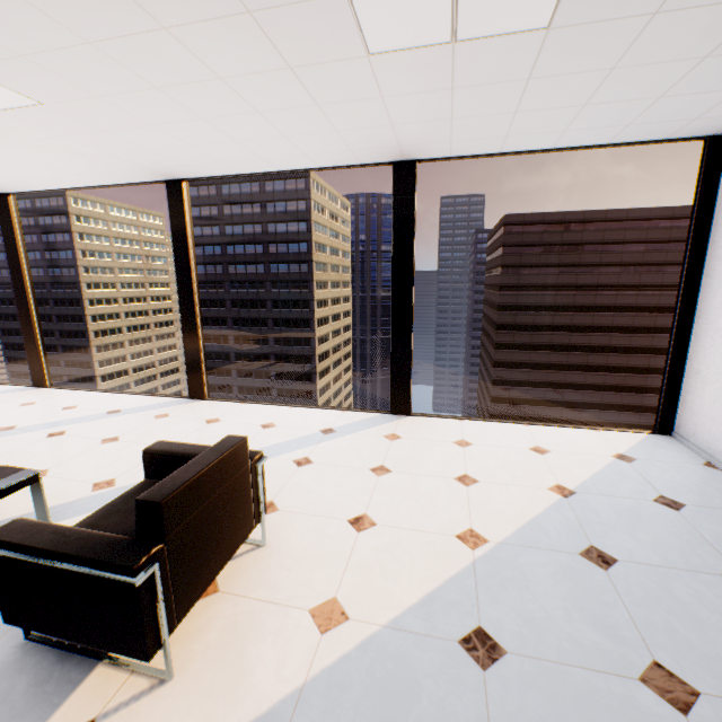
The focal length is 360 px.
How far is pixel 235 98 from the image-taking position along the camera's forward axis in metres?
2.67

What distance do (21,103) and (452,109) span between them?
328cm

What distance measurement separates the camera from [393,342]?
4477mm

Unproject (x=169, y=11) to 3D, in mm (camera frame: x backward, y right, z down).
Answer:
(-1814, -961, -1755)

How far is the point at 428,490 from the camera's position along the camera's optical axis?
297cm

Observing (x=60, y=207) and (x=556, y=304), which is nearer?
(x=556, y=304)

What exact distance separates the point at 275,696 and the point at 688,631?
1966mm

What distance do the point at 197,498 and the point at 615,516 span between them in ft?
9.24

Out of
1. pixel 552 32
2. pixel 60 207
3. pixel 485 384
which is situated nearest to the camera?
pixel 552 32

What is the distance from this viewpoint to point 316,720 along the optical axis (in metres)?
1.41

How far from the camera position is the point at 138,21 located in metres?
1.88

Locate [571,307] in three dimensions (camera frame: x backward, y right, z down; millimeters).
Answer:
(-54500, 31763, -8090)

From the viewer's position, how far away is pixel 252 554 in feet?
7.45

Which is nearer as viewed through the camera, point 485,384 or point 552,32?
point 552,32

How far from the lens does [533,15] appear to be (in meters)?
1.85

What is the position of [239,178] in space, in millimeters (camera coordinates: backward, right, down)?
(-64125, -21542, -32363)

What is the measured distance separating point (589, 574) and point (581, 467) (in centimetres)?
142

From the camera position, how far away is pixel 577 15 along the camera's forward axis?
1854 mm

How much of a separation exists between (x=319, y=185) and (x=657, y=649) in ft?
239

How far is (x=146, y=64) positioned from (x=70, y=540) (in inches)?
106

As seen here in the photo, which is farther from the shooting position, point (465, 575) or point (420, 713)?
point (465, 575)

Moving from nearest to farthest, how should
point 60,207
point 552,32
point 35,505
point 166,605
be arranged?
point 166,605
point 552,32
point 35,505
point 60,207

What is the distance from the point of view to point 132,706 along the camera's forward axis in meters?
1.46
